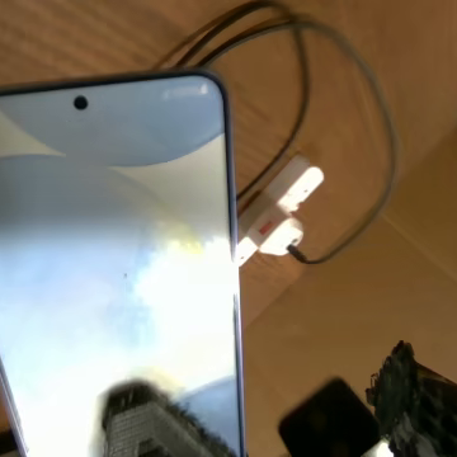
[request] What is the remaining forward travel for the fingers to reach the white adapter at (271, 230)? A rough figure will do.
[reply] roughly 32 cm
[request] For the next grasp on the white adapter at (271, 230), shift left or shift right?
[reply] right
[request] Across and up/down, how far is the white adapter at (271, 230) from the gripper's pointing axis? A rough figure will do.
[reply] right: 9 cm, then down: 12 cm
